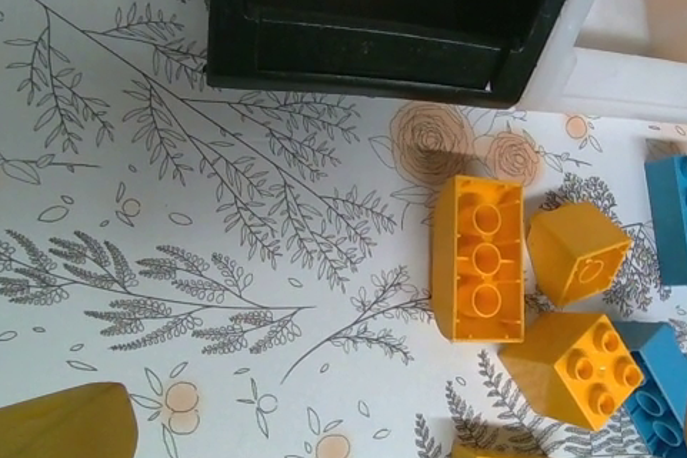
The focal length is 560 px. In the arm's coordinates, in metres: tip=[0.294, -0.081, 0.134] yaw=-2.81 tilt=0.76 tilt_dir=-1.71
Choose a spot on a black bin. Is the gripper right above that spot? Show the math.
Black bin: at (366, 57)
Going straight down, the gripper lands at: (276, 360)
Error right in the image ≈ 0.019 m
Error up in the image ≈ 0.102 m
Image right, in the arm's axes = (cos(yaw), sin(yaw)) = (cos(-2.81), sin(-2.81)) = (-0.946, -0.326)
Image up, in the arm's axes = (-sin(yaw), cos(yaw)) = (0.326, -0.946)
Move = error right × image right + error up × image up = 0.019 × (-0.946, -0.326) + 0.102 × (0.326, -0.946) = (0.015, -0.103) m
Goal = tip + move = (0.294, -0.081) + (0.015, -0.103) = (0.309, -0.184) m
Distance to move = √(0.015² + (-0.103)²) = 0.104 m
Lined up (within 0.02 m)? 0.104 ≥ 0.02, so no
